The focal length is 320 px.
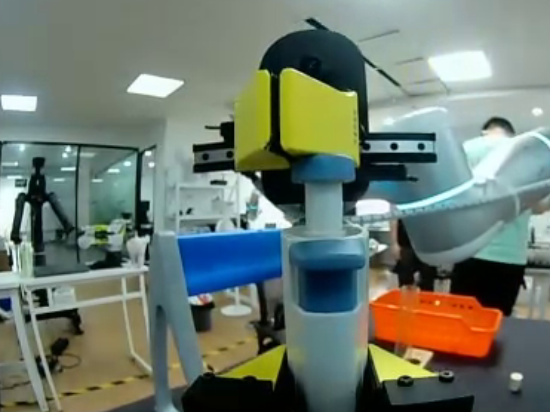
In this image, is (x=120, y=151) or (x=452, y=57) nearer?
(x=452, y=57)

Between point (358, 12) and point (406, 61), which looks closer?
point (358, 12)

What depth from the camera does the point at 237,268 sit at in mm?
378

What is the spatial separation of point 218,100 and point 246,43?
5.150 feet

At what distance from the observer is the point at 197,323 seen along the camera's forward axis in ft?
8.440

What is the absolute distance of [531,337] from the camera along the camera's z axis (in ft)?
1.657

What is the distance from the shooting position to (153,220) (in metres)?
5.469

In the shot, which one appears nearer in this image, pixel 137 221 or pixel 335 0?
pixel 335 0

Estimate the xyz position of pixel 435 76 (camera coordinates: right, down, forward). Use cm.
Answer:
(176.9, -154.3, 306.8)

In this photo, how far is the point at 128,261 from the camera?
1.816 m

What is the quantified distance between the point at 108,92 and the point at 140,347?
3.197 meters

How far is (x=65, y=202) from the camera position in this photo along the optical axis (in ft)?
15.446

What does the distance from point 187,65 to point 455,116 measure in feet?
12.219

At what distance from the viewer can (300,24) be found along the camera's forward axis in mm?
2378

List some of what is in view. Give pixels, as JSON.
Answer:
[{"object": "pipette", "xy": [325, 362]}]

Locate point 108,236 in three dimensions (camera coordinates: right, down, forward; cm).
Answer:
(-108.8, 17.3, 184.1)

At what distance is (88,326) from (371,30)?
373.6 centimetres

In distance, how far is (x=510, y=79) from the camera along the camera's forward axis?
2667 millimetres
